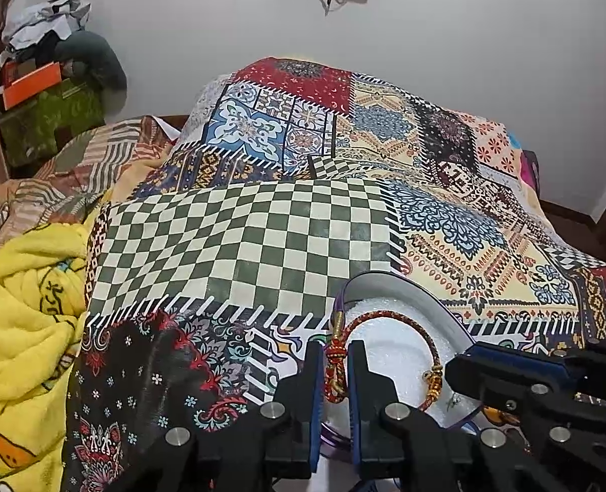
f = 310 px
Prompt: Depth of the point at (384,372) from the viewer? Roughly is fine.
Response: 14 cm

Prompt: Depth of the point at (440,218) from the viewer? Roughly is fine.
Response: 24 cm

Prompt: Depth of the point at (143,69) from the viewer? Roughly is fine.
Response: 119 cm

Prompt: Depth of the point at (239,149) from the viewer? Roughly is fine.
Response: 42 cm

Prompt: Depth of the point at (436,154) from the viewer? Roughly is fine.
Response: 54 cm

Prompt: Depth of the point at (505,68) from the viewer? Roughly is fine.
Response: 106 cm

